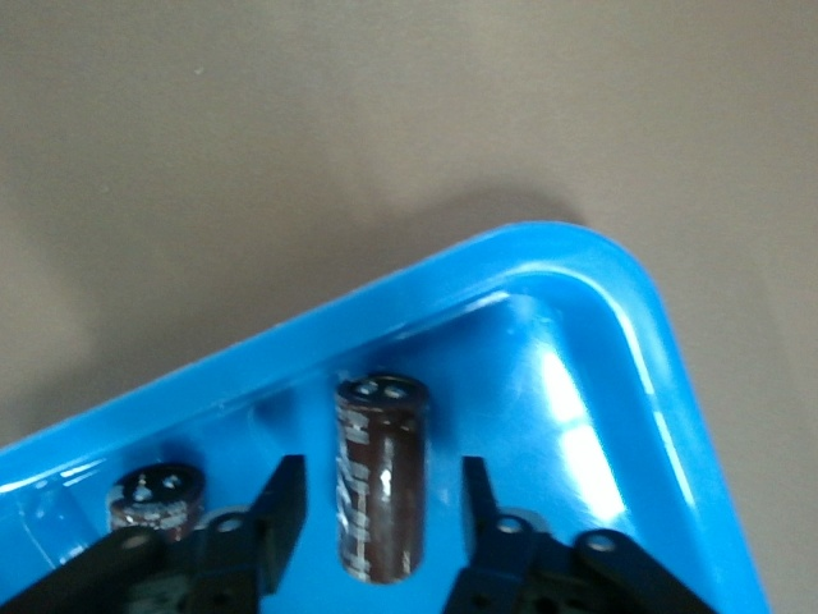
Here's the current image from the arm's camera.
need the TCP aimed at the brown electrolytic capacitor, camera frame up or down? up
